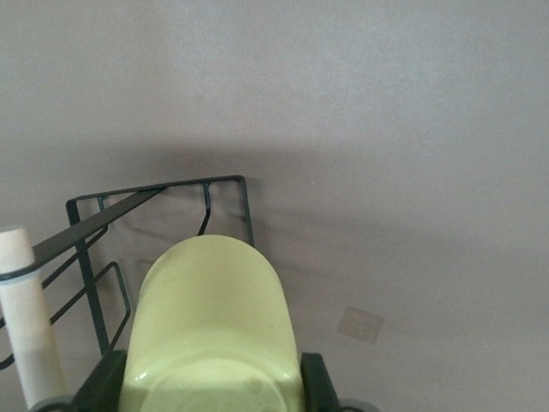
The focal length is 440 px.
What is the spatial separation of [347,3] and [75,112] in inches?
7.80

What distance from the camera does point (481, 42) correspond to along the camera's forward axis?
28.4 cm

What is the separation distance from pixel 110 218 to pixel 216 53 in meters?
0.14

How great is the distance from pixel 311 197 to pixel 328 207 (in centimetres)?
1.4

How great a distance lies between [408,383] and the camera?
33.3 centimetres

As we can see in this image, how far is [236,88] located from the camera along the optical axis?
0.964ft

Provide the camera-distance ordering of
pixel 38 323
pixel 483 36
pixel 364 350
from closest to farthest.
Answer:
pixel 38 323 → pixel 483 36 → pixel 364 350

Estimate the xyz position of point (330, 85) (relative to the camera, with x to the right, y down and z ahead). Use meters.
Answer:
(0.037, -0.079, 0.292)

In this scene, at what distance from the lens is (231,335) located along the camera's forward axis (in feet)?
0.44

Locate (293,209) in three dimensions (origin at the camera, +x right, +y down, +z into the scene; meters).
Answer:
(0.013, 0.003, 0.309)

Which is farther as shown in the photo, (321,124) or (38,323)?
(321,124)

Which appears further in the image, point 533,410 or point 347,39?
point 533,410

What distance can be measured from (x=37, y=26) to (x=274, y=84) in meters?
0.17

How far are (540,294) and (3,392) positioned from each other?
42.7 centimetres

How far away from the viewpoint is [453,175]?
0.30 m

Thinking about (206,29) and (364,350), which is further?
(364,350)

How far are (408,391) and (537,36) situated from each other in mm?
260

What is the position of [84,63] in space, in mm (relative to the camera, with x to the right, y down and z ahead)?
(-131, -99, 293)

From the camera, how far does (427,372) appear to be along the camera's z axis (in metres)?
0.33

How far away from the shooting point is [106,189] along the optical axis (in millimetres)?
310

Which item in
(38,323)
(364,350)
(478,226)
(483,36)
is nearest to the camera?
(38,323)

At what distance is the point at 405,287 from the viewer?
1.043 feet

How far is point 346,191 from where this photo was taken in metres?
0.30
